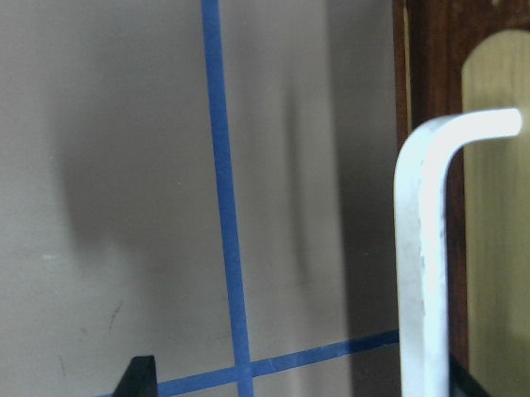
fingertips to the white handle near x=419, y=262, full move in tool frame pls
right by 3.9 cm, up by 4.4 cm, back by 2.3 cm

